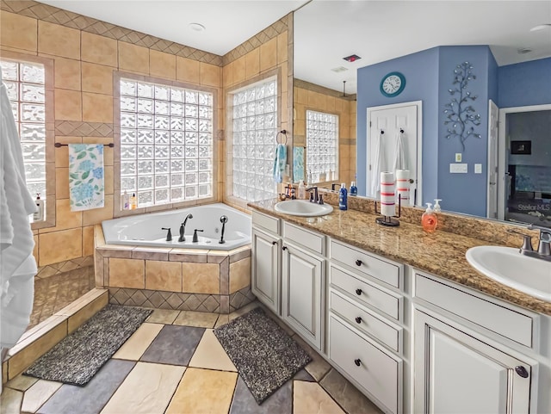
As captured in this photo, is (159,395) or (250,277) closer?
(159,395)

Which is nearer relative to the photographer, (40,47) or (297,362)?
(297,362)

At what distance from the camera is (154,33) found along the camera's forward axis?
3029 mm

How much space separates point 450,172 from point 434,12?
0.91m

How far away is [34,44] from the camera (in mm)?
2475

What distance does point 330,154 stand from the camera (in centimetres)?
227

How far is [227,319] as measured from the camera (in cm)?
215

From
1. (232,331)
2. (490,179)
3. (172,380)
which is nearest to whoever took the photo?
(490,179)

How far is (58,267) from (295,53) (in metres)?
3.04

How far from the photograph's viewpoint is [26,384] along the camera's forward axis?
59.5 inches

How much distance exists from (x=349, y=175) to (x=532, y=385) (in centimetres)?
148

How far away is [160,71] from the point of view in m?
3.16

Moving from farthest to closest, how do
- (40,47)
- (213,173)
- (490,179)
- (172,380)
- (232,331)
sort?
(213,173) > (40,47) > (232,331) > (172,380) > (490,179)

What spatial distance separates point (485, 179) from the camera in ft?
4.38

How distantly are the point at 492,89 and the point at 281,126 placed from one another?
70.9 inches

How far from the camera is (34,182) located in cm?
259

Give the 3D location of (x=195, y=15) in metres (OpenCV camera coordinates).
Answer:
(-0.75, -1.80, 2.62)

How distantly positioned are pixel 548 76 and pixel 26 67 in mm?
3674

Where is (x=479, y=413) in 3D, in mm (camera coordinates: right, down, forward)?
(679, 689, 930)

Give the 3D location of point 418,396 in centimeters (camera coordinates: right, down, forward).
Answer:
(57, 75, 111)

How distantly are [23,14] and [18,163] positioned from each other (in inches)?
93.6

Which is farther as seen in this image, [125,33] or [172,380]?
[125,33]

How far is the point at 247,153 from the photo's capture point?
11.3 ft
